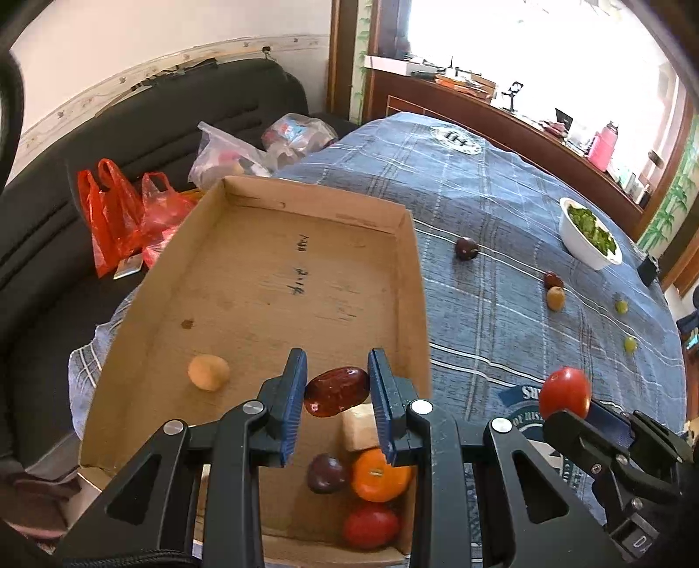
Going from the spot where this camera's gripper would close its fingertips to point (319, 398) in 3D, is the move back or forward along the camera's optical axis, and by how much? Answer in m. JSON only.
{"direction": "back", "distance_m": 0.021}

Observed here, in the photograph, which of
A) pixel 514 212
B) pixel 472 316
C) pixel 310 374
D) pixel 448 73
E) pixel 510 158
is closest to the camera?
pixel 310 374

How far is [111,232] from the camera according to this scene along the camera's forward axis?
61.3 centimetres

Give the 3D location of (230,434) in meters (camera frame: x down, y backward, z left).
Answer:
(0.043, -0.065, 0.031)

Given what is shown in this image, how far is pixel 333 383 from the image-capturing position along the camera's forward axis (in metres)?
0.110

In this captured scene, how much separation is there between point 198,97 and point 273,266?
94.6cm

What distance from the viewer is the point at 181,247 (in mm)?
205

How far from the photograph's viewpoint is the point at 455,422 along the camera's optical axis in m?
0.069

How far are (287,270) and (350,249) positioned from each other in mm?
66

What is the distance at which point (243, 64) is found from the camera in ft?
2.545

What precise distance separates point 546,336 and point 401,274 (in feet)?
0.582

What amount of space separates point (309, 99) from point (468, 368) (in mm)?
1487

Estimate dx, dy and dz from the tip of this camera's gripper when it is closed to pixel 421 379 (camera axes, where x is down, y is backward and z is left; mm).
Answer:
(26, -32, -56)

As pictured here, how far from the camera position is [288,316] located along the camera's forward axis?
206mm

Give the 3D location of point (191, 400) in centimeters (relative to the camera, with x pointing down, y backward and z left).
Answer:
(7.8, -15.4, 10.0)

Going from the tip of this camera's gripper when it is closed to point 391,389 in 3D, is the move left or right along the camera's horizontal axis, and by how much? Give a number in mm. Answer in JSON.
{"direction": "right", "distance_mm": 20}

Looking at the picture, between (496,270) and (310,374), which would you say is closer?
(310,374)

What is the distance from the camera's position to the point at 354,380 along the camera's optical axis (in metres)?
0.111

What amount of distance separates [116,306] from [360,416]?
2.516ft

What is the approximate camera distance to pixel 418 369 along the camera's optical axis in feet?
0.559

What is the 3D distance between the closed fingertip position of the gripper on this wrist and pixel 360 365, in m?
0.065

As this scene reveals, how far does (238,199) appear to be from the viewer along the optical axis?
27.2cm

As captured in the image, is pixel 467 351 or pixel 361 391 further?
pixel 467 351

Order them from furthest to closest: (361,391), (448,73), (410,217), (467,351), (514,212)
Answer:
(448,73) > (514,212) > (410,217) > (467,351) > (361,391)

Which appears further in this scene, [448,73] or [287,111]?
[287,111]

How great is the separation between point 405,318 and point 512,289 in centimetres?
14.9

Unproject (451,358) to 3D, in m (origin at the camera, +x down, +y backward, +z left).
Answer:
(0.060, -0.203, -0.095)
